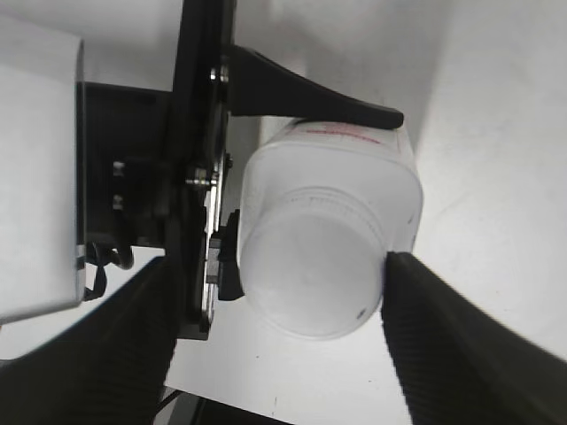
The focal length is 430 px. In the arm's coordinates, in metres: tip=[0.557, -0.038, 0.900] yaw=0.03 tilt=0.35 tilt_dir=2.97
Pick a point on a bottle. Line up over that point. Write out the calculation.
Bottle: pixel (354, 155)
Going straight down, the gripper lands at: (281, 287)
Error right in the image ≈ 0.013 m
Error up in the image ≈ 0.031 m
Image right, in the arm's axes = (cos(yaw), sin(yaw)) = (cos(0.03), sin(0.03)) = (1.000, 0.030)
Image up, in the arm's axes = (-sin(yaw), cos(yaw)) = (-0.030, 1.000)
Move = error right · image right + error up · image up = 0.013 · (1.000, 0.030) + 0.031 · (-0.030, 1.000) = (0.012, 0.031) m
New position = tip + move = (0.557, -0.038) + (0.012, 0.031) = (0.569, -0.007) m
Length of the move = √(0.012² + 0.031²) = 0.033 m
Lined up to begin with (within 0.02 m)? 0.033 ≥ 0.02, so no
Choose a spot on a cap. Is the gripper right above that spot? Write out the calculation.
Cap: pixel (310, 266)
Going straight down, the gripper lands at: (281, 287)
Error right in the image ≈ 0.008 m
Error up in the image ≈ 0.007 m
Image right, in the arm's axes = (cos(yaw), sin(yaw)) = (cos(0.03), sin(0.03)) = (1.000, 0.030)
Image up, in the arm's axes = (-sin(yaw), cos(yaw)) = (-0.030, 1.000)
Move = error right · image right + error up · image up = 0.008 · (1.000, 0.030) + 0.007 · (-0.030, 1.000) = (0.008, 0.007) m
New position = tip + move = (0.557, -0.038) + (0.008, 0.007) = (0.565, -0.031) m
Length of the move = √(0.008² + 0.007²) = 0.011 m
Lined up (within 0.02 m)? 0.011 < 0.02, so yes
